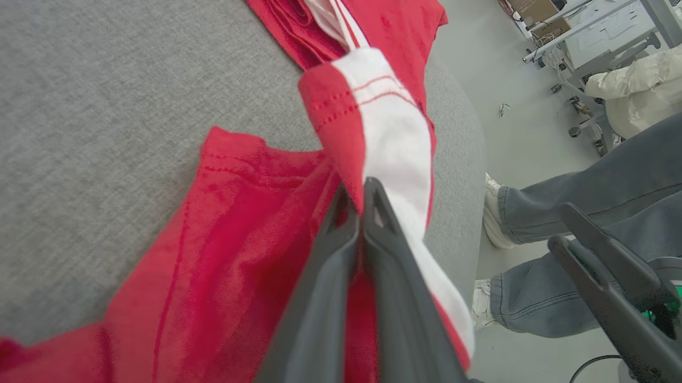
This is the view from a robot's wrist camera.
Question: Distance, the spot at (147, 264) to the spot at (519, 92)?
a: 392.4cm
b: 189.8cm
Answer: b

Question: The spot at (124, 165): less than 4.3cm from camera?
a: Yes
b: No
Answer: b

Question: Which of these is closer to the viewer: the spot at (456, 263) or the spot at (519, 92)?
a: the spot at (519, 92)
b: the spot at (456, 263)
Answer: b

